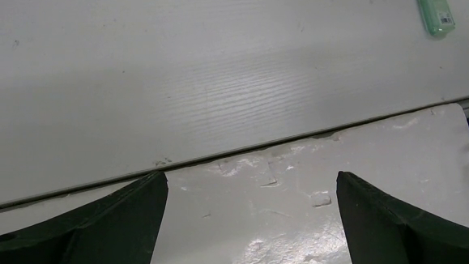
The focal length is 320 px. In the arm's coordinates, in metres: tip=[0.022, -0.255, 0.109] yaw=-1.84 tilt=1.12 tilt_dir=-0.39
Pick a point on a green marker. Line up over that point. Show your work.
Green marker: pixel (436, 13)
Spot straight below the gripper: (223, 191)
Error right in the image: about 0.209 m
Error up in the image: about 0.178 m
Image right, in the arm's axes = (cos(yaw), sin(yaw)) = (cos(-1.84), sin(-1.84)) = (-0.266, -0.964)
Image up, in the arm's axes = (-sin(yaw), cos(yaw)) = (0.964, -0.266)
Move = error right * image right + error up * image up = 0.209 * (-0.266, -0.964) + 0.178 * (0.964, -0.266) = (0.116, -0.249) m
Target = tip + move = (0.022, -0.255) + (0.116, -0.249) = (0.138, -0.504) m
Length of the move = sqrt(0.116^2 + (-0.249)^2) = 0.275 m
Lined up to begin with (within 0.02 m)? 0.275 >= 0.02, so no
